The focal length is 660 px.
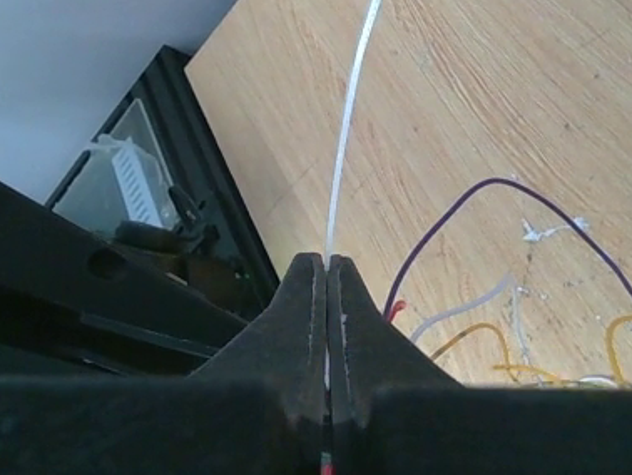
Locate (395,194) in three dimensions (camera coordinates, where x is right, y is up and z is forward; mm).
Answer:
(57, 31, 468)

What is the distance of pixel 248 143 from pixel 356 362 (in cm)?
52.1

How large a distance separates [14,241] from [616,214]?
1.034 feet

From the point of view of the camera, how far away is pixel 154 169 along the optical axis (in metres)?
0.68

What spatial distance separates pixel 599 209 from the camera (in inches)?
14.43

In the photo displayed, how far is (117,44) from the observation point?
0.70 metres

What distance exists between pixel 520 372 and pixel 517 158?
0.13 metres

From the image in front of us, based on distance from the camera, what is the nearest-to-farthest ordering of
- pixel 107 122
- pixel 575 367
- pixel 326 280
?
pixel 326 280 → pixel 575 367 → pixel 107 122

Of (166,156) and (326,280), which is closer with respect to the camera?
(326,280)

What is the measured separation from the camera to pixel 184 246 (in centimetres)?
56.7

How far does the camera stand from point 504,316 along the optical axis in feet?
1.30

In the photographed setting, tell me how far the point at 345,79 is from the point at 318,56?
1.71 inches

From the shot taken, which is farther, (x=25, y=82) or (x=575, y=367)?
(x=25, y=82)

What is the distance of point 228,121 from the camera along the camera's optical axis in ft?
2.03

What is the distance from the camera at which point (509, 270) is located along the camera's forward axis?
1.309 ft

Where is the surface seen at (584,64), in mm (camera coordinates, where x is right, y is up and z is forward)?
(164, 106, 386)

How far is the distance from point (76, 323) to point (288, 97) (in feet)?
1.41

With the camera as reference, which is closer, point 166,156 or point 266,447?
point 266,447

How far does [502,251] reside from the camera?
0.40 m

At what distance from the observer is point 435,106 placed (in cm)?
45.8

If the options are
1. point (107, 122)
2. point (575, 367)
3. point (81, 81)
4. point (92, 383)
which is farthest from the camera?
point (107, 122)

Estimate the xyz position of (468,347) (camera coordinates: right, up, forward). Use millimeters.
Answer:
(95, -68, 409)

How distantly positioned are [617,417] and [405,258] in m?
0.42
